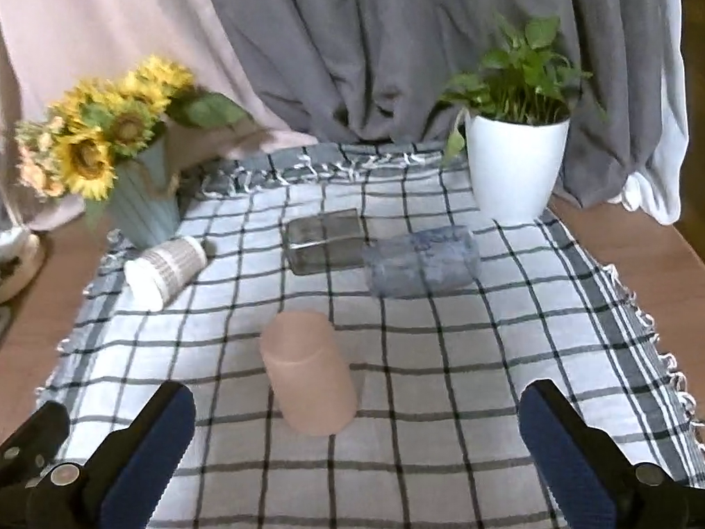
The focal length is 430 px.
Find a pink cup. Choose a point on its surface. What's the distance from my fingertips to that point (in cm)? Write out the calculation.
Where the fingertips would meet: pixel (359, 383), depth: about 12.9 cm
Pink cup: pixel (309, 376), depth: about 31.3 cm
Forward = object depth - fingertip depth = 31.3 - 12.9 = 18.4 cm
Right of the fingertips: about -3.6 cm
Down from the fingertips: about 4.7 cm
Straight-line distance = sqrt(forward^2 + right^2 + down^2) = sqrt(18.4^2 + (-3.6)^2 + 4.7^2) = 19.3 cm
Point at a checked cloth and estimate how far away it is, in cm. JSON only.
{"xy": [420, 449], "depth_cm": 34.2}
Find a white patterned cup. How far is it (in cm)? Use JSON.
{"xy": [167, 268], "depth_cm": 49.5}
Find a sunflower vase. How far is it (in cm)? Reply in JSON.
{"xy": [125, 170], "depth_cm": 51.1}
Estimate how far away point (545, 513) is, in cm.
27.7
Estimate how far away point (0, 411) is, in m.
0.398
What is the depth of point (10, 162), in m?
0.641
